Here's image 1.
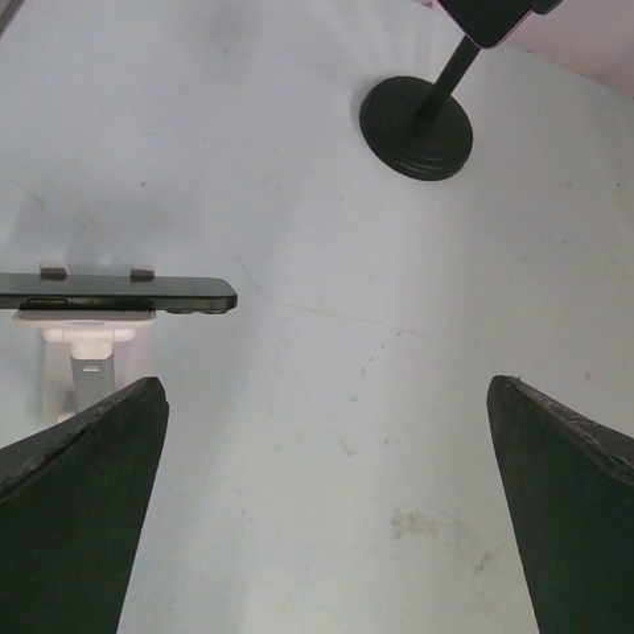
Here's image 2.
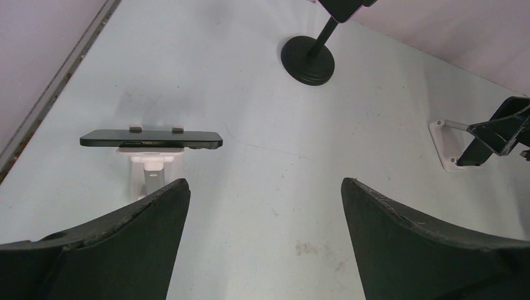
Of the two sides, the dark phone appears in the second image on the left.
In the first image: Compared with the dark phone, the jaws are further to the right in the image.
